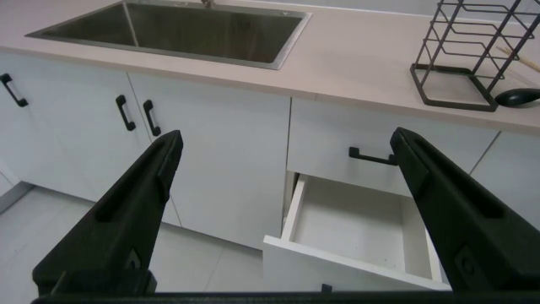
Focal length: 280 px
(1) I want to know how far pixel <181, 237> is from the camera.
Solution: Roughly 109.1 cm from the viewpoint.
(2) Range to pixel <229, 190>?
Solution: Its depth is about 79.7 cm.
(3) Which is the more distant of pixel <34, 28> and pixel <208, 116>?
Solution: The more distant is pixel <34, 28>.
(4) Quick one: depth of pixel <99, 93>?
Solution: I'd say 68.7 cm.
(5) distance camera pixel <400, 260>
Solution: I'd estimate 70.7 cm.
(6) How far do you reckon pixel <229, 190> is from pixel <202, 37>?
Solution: Estimated: 54.6 cm.
